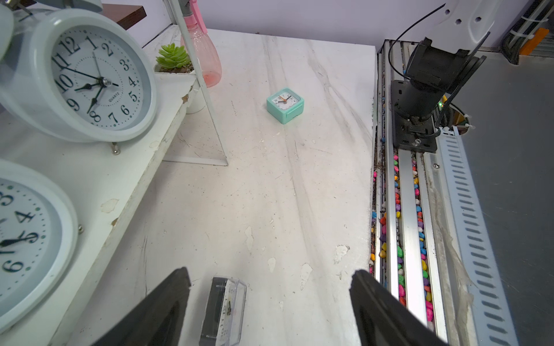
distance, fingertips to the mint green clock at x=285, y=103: 14.5 inches.
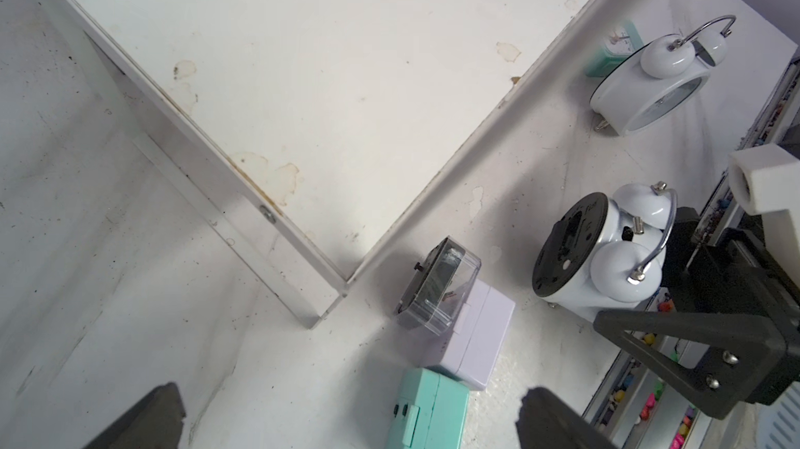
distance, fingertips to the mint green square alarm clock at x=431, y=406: 5.0 inches.
